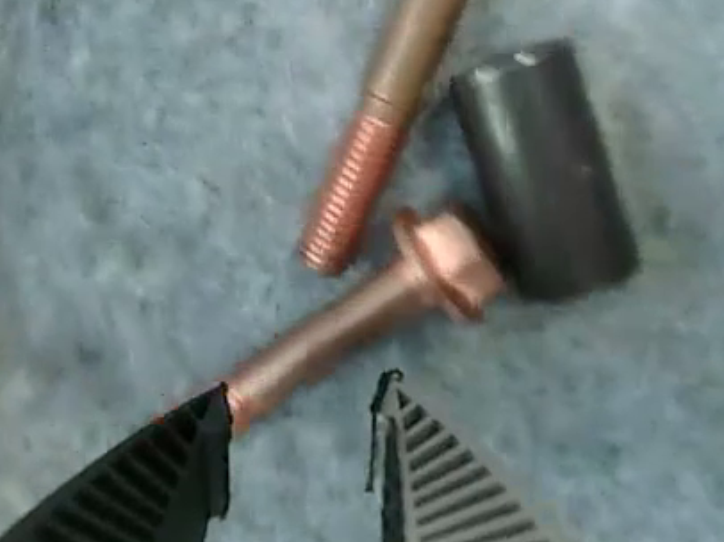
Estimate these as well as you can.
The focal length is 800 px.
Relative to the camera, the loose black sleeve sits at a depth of 11cm.
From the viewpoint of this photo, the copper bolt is 13cm away.
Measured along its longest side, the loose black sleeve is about 4cm.
